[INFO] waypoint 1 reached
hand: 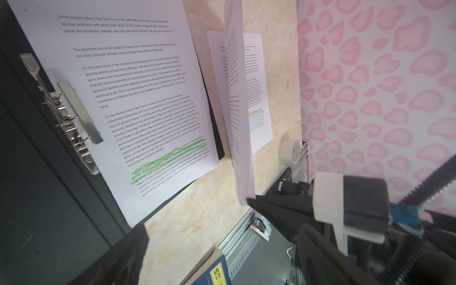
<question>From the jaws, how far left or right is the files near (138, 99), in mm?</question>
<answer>left by 124</answer>
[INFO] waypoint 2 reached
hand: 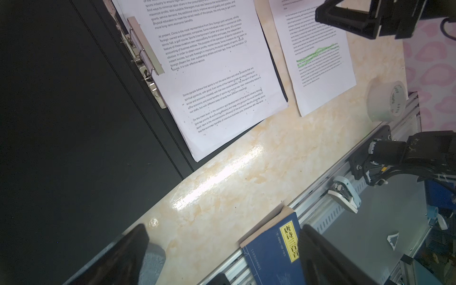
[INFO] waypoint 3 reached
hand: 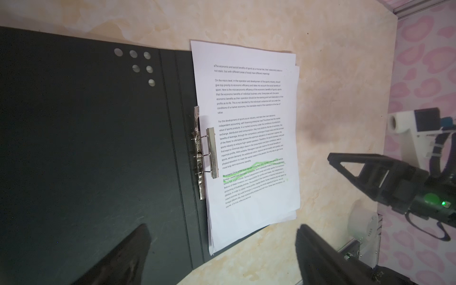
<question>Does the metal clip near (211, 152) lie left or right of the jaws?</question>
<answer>left</answer>
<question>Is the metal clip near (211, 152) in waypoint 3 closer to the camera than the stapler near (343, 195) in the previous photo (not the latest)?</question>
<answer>yes</answer>
